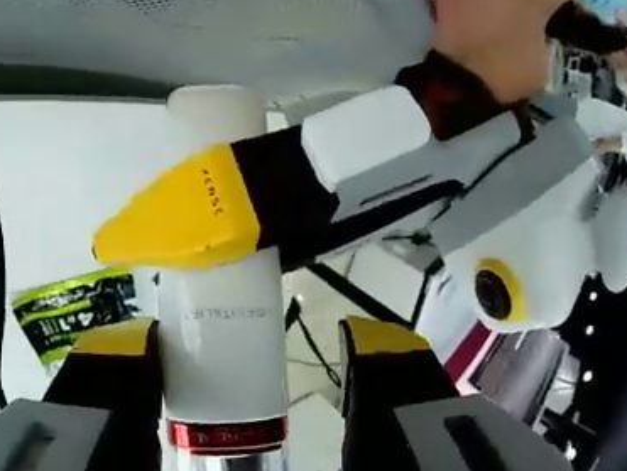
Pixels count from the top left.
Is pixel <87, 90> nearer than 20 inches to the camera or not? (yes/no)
yes
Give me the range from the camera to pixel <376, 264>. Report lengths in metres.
2.138 metres
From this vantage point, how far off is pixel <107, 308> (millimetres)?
285 millimetres
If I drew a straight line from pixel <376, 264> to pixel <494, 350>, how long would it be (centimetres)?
157.3 centimetres
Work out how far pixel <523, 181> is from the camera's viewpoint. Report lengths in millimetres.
99 millimetres
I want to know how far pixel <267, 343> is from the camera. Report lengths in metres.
0.099 metres
